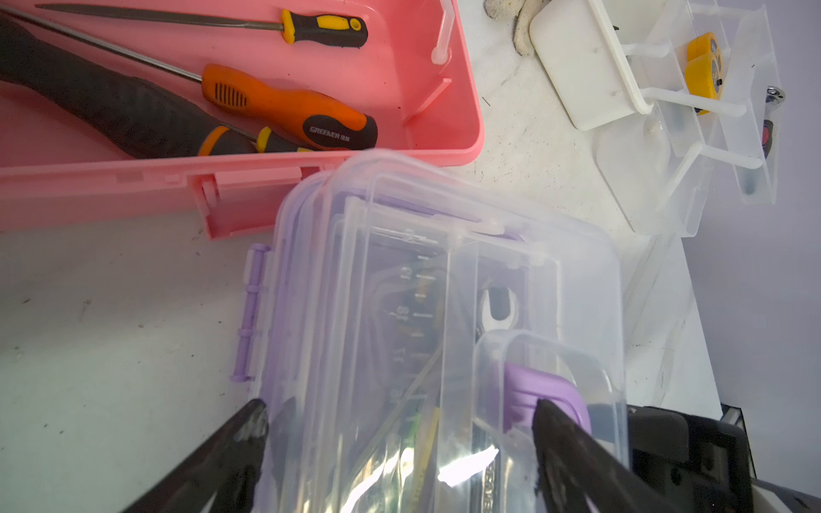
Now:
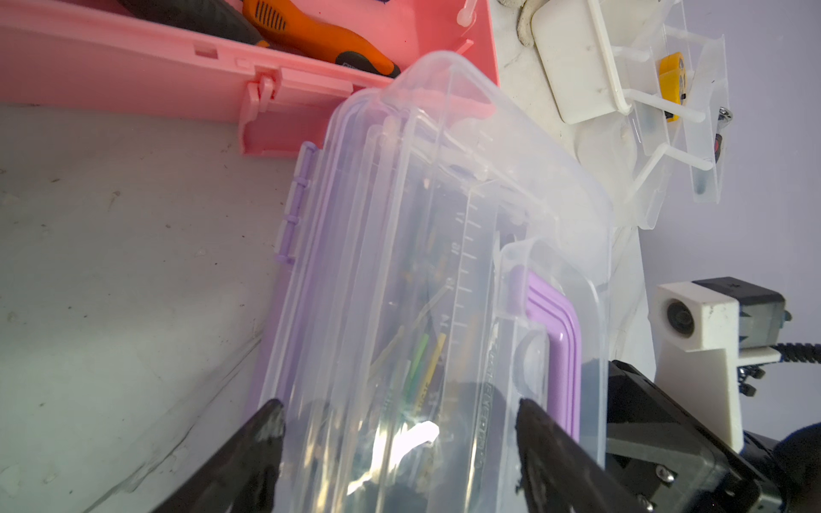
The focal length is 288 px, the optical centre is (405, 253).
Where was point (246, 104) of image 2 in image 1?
[195, 205]
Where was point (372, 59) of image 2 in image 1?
[341, 118]
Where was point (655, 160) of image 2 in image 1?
[689, 162]
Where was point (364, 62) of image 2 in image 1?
[333, 123]
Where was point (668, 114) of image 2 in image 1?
[700, 110]
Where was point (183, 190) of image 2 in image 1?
[154, 286]
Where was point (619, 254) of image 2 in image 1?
[657, 263]
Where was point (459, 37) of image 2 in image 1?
[437, 75]
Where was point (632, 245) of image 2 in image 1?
[673, 251]
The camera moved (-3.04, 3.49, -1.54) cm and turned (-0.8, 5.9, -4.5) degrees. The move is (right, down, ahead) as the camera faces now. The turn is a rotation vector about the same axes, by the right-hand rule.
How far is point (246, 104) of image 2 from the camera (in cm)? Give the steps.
Match in image 1: (195, 205)
Lens distortion: small, but non-square pixels can throw off triangulation
Estimated depth ≈ 13.2 cm
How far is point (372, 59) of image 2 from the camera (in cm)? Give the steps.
Match in image 1: (341, 118)
Lens distortion: small, but non-square pixels can throw off triangulation
Estimated depth ≈ 19.2 cm
